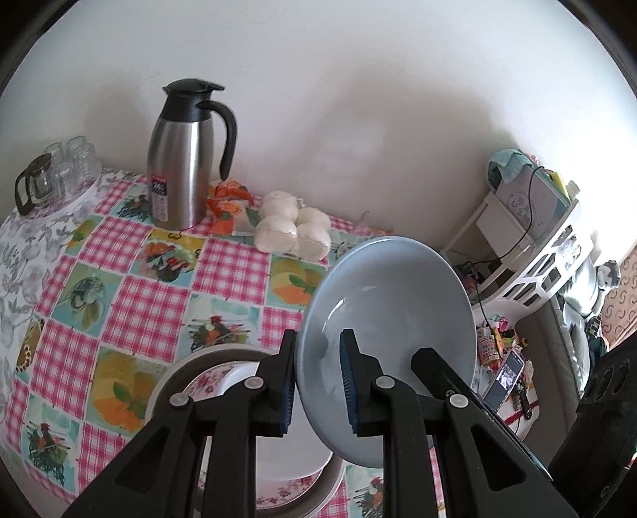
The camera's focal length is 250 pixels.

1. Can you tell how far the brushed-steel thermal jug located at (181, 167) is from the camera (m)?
The z-distance from the camera to the brushed-steel thermal jug located at (181, 167) is 0.322 m.
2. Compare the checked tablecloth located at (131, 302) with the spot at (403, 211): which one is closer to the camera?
Of the checked tablecloth located at (131, 302) and the spot at (403, 211), nearest the camera position is the checked tablecloth located at (131, 302).
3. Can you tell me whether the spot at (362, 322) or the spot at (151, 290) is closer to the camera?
Looking at the spot at (362, 322) and the spot at (151, 290), the camera sits closer to the spot at (362, 322).
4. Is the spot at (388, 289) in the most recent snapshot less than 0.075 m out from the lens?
no
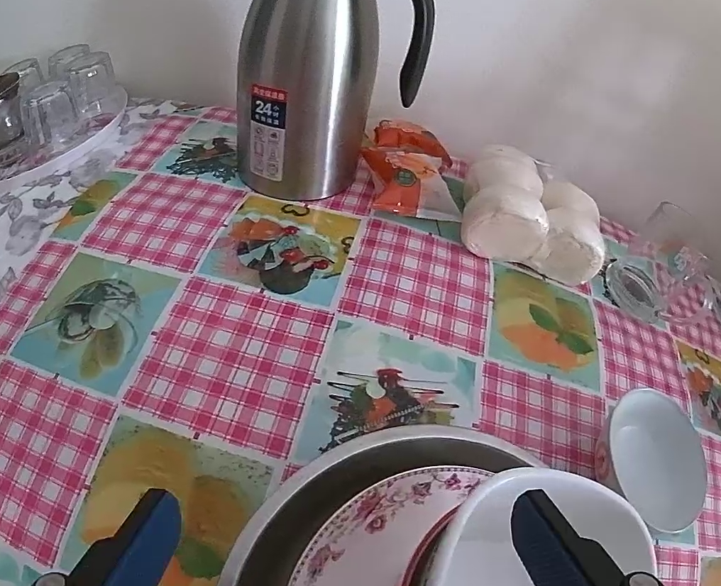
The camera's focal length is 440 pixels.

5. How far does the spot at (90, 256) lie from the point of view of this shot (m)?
The distance between the camera and the spot at (90, 256) comes out to 0.331 m.
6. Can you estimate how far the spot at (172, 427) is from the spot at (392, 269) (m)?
The spot at (392, 269) and the spot at (172, 427) are 0.217 m apart.
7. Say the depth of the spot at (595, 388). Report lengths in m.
Along the camera's viewing axis, the spot at (595, 388) is 0.332 m out.
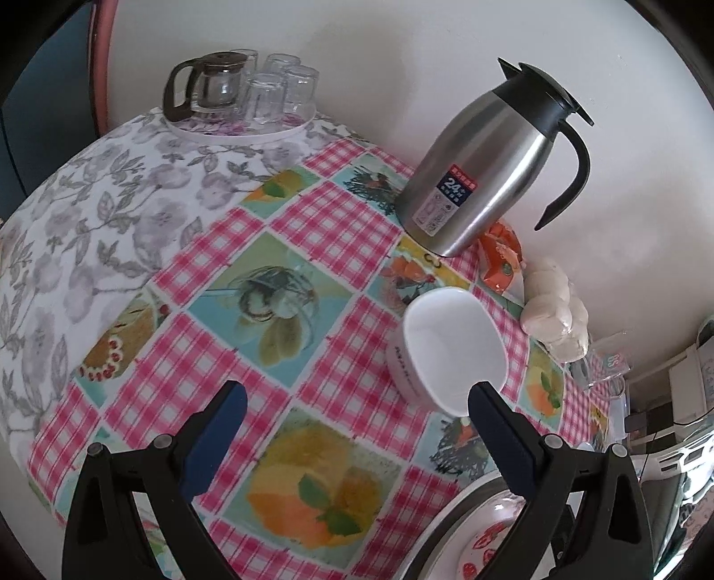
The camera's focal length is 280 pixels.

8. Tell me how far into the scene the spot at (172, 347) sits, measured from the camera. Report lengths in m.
The depth of the spot at (172, 347) is 0.185 m.
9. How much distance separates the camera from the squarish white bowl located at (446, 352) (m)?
The estimated depth of the squarish white bowl located at (446, 352) from the camera is 0.273 m.
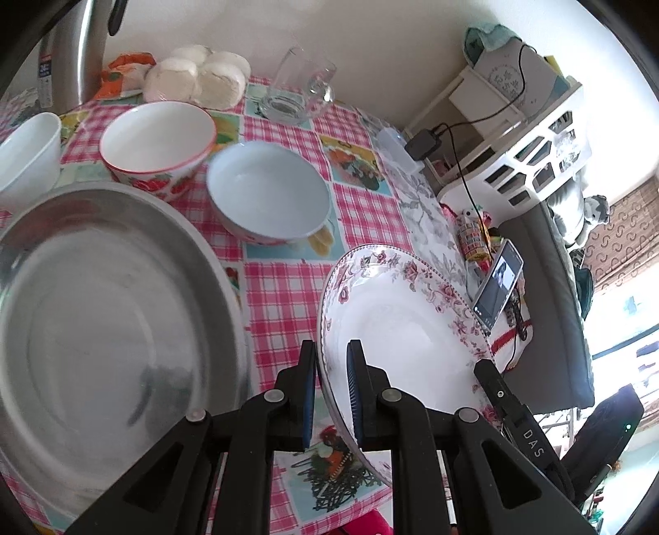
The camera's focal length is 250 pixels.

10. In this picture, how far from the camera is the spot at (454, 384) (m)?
Measured from the camera, the spot at (454, 384) is 0.172 m away.
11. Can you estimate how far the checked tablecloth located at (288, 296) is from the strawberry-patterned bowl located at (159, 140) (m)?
Measured point to point, the strawberry-patterned bowl located at (159, 140) and the checked tablecloth located at (288, 296) are 0.206 m apart.
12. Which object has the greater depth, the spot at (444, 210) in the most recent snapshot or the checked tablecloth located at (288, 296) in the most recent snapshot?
Between the checked tablecloth located at (288, 296) in the most recent snapshot and the spot at (444, 210) in the most recent snapshot, the one that lies farther from the camera is the spot at (444, 210) in the most recent snapshot.
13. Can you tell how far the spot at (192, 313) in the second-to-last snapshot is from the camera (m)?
Seen from the camera, the spot at (192, 313) in the second-to-last snapshot lies at a depth of 0.203 m.
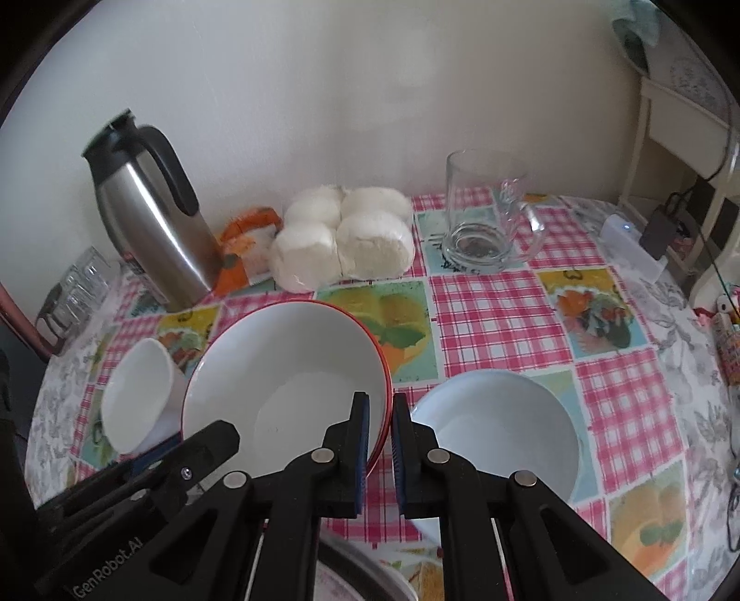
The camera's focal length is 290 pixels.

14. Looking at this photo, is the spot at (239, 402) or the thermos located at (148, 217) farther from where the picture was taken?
Of the spot at (239, 402) and the thermos located at (148, 217), the one sitting further away is the thermos located at (148, 217).
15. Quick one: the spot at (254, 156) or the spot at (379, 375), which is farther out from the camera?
When the spot at (379, 375) and the spot at (254, 156) are compared by camera distance, the farther is the spot at (254, 156).
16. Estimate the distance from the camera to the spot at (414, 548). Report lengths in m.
The spot at (414, 548) is at a depth of 0.148 m.
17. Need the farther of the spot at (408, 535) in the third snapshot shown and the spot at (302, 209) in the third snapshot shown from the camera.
Between the spot at (408, 535) in the third snapshot shown and the spot at (302, 209) in the third snapshot shown, the object deeper in the scene is the spot at (302, 209) in the third snapshot shown.
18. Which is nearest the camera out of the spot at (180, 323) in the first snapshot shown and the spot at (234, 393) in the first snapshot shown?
Looking at the spot at (180, 323) in the first snapshot shown and the spot at (234, 393) in the first snapshot shown, the camera sits closer to the spot at (234, 393) in the first snapshot shown.
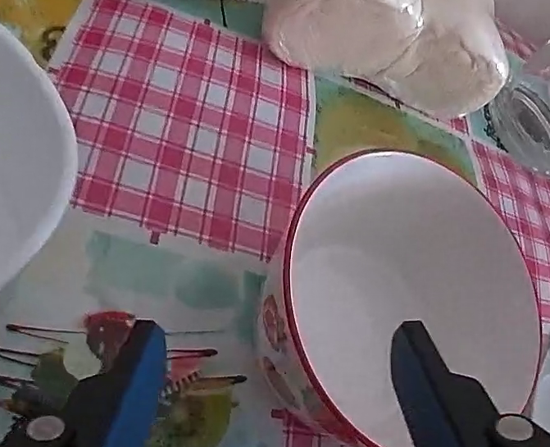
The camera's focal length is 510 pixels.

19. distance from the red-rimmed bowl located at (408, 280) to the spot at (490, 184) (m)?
A straight line from the red-rimmed bowl located at (408, 280) to the spot at (490, 184) would be 0.122 m long.
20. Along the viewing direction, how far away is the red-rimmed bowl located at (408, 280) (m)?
The z-distance from the camera to the red-rimmed bowl located at (408, 280) is 0.204 m.
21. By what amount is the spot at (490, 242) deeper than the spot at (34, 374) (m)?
Compared with the spot at (34, 374), the spot at (490, 242) is farther from the lens by 0.037 m.
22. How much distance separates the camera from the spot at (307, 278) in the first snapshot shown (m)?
Measured from the camera, the spot at (307, 278) in the first snapshot shown is 0.453 m away.
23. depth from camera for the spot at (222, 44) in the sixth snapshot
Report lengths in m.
In camera coordinates, the spot at (222, 44) in the sixth snapshot has a depth of 0.245 m.
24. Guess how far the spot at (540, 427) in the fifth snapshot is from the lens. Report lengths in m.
Along the camera's viewing axis, the spot at (540, 427) in the fifth snapshot is 0.147 m out.
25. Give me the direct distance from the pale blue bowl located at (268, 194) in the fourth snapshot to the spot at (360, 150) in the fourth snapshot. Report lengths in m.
Straight-line distance, the pale blue bowl located at (268, 194) in the fourth snapshot to the spot at (360, 150) in the fourth snapshot: 0.249 m.
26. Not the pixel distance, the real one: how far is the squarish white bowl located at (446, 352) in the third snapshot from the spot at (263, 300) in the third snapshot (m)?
The segment joining the squarish white bowl located at (446, 352) in the third snapshot and the spot at (263, 300) in the third snapshot has a length of 0.190 m.
